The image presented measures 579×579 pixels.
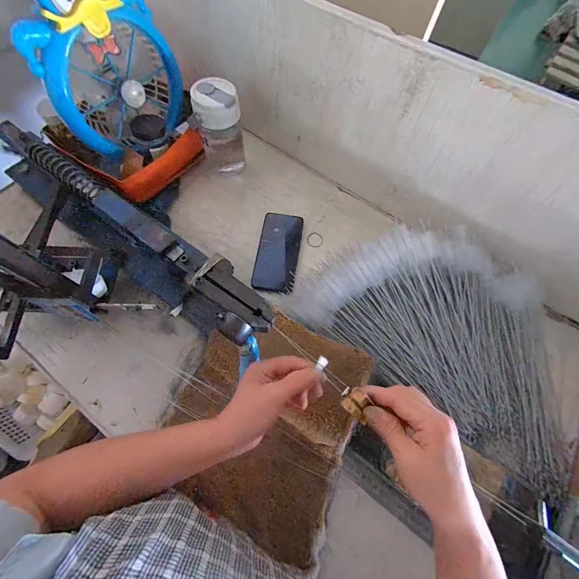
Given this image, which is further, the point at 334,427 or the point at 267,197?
the point at 267,197

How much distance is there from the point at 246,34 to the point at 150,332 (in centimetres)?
53.1

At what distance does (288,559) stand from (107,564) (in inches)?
9.81

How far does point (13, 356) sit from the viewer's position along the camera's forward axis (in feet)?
2.125

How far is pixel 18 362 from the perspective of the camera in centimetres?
65.5

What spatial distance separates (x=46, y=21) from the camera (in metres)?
0.383

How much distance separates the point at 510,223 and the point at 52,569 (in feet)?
2.010

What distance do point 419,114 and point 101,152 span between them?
0.553 meters

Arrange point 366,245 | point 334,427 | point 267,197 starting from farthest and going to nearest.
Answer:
point 267,197 > point 366,245 > point 334,427

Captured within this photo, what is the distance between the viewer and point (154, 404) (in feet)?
1.416

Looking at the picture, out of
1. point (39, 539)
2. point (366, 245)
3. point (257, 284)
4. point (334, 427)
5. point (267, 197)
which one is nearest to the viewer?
point (39, 539)

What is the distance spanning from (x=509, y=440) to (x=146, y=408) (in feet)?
1.789

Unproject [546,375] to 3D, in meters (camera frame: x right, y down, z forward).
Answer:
(0.413, 0.138, 0.452)

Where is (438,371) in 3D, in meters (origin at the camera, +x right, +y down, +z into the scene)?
(0.222, 0.122, 0.419)

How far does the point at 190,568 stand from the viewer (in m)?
0.211

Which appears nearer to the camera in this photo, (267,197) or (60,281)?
(60,281)

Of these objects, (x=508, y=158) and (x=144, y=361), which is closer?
(x=508, y=158)

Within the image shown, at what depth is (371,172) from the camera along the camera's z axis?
528mm

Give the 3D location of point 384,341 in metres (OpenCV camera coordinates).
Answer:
(0.145, 0.079, 0.429)

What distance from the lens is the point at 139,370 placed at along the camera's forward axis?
452 millimetres

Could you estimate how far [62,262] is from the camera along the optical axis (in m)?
0.400

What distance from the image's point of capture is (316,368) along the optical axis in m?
0.317

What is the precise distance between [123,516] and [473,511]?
29.0 cm
